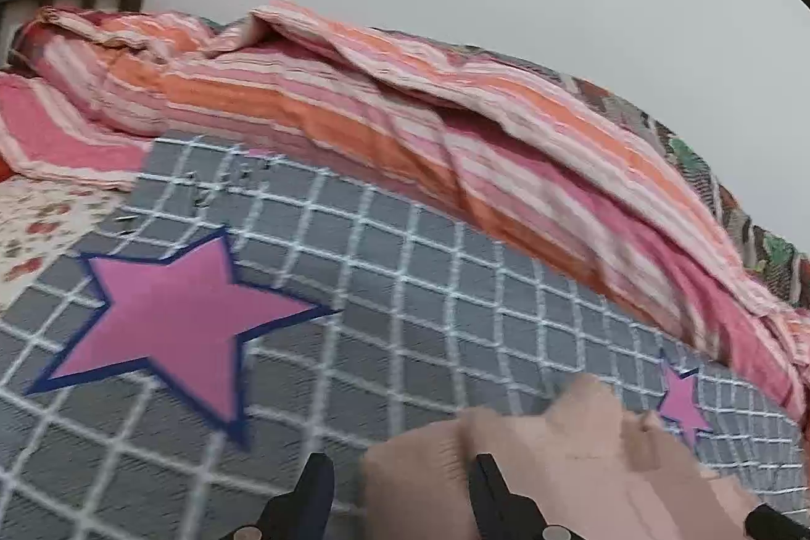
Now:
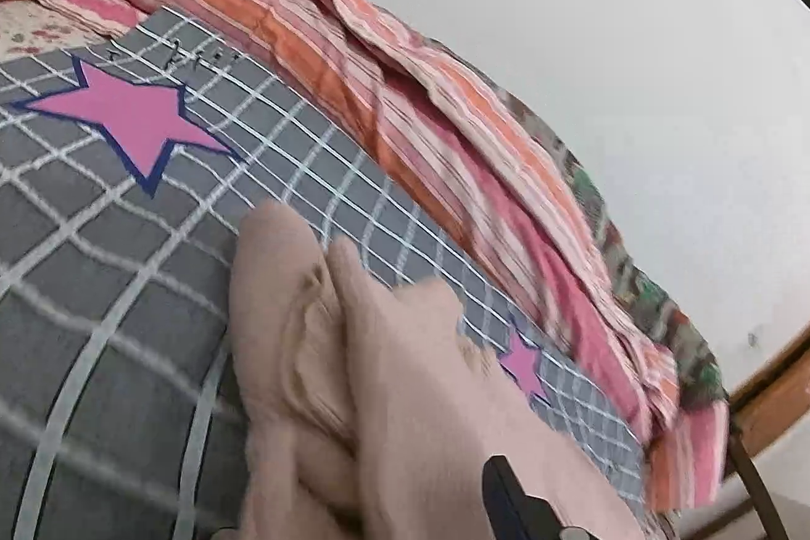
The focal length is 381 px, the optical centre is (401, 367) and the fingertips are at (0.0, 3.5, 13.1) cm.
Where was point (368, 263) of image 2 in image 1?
[511, 373]
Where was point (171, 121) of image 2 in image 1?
[228, 301]
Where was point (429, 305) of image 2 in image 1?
[588, 428]
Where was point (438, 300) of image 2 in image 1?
[595, 413]
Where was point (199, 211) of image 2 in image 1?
[310, 443]
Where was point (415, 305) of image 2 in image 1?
[574, 434]
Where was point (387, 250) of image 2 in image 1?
[524, 339]
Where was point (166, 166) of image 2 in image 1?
[247, 387]
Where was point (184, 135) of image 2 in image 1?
[250, 317]
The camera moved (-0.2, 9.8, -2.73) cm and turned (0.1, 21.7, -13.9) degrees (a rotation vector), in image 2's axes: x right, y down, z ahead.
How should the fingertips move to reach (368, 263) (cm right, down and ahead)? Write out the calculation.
Match in image 1: (511, 373)
Lens distortion: small
With the camera's turn undone = (511, 373) rotated by (-0.1, -21.7, 13.9) degrees = (360, 382)
Shift in y = 382 - 263 = 119 px
Pixels from centre = 382 - 367 = 15 px
Depth = (focal length · move down - pixels from centre · move ahead) / shift = (381 · 9.8 - 15 · (-2.73)) / 119 = (3733.8 - (-40.95)) / 119 = 3774.75 / 119 = 31.7 cm
Right of the camera ≈ -2.8 cm
Down from the camera ≈ -8.9 cm
From the fingertips = (right, down, depth) - fingertips = (-2.8, -8.9, 31.7) - (0.0, 3.5, 13.1) = (-2.8, -12.4, 18.6) cm
Between the fingers? no
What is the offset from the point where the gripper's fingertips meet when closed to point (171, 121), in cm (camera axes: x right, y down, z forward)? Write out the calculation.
Match in image 1: (228, 301)
Lens distortion: too large to triangulate
Estimated depth ≈ 18.8 cm
Right of the camera ≈ -16.1 cm
Down from the camera ≈ -17.2 cm
From the fingertips = (right, down, depth) - fingertips = (-16.1, -17.2, 18.8) - (0.0, 3.5, 13.1) = (-16.1, -20.7, 5.7) cm
Between the fingers? no
